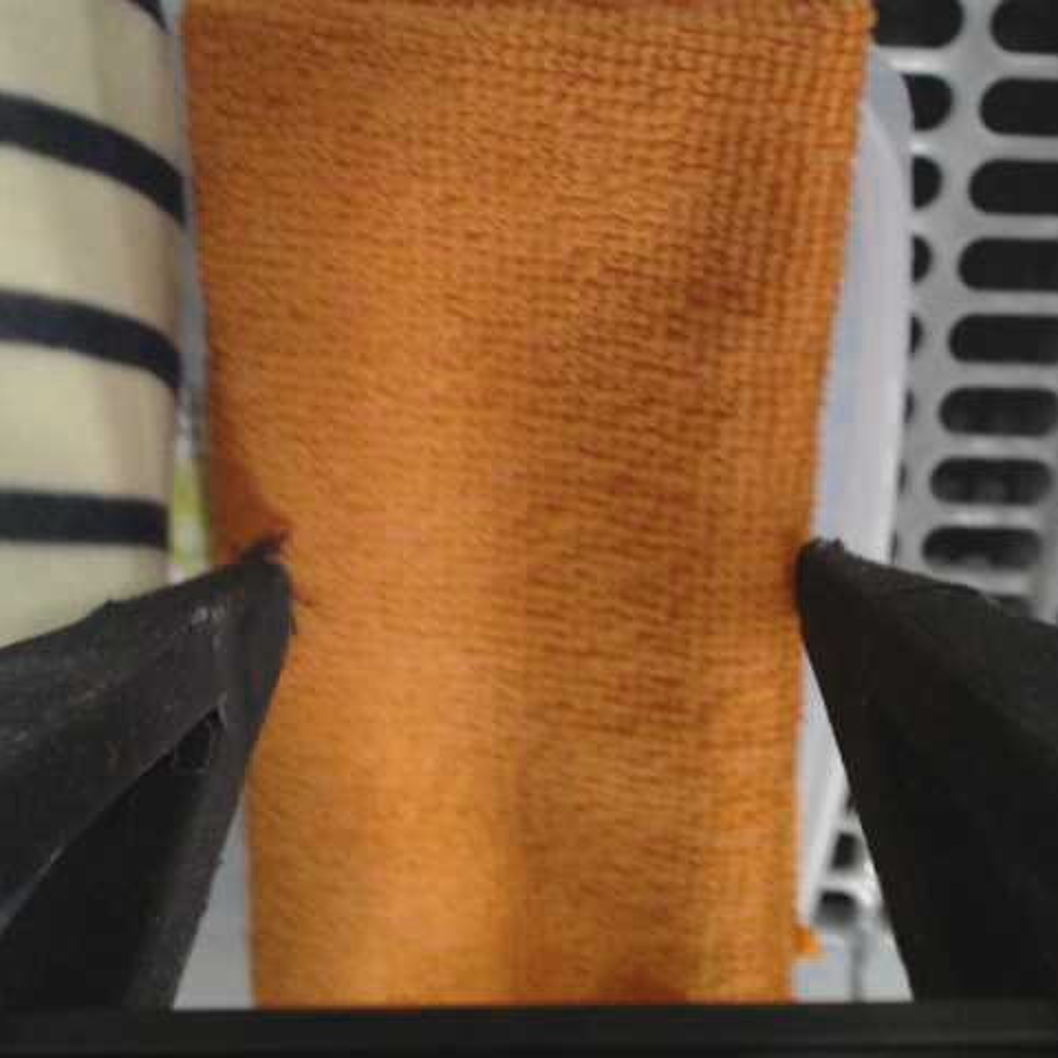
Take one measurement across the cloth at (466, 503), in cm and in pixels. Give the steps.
Real size ≈ 6.5 cm
Edges: (214, 503), (812, 503)
Size in pixels = 812 - 214 = 598 px
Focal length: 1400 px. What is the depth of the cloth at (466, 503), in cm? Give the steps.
Depth = focal length * real size / size in pixels = 1400 * 6.5 / 598 = 15.2 cm
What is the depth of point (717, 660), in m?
0.149
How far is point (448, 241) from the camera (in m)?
0.141
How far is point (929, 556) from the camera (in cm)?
28.4
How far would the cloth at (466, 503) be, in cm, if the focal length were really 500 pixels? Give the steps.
Depth = focal length * real size / size in pixels = 500 * 6.5 / 598 = 5.4 cm
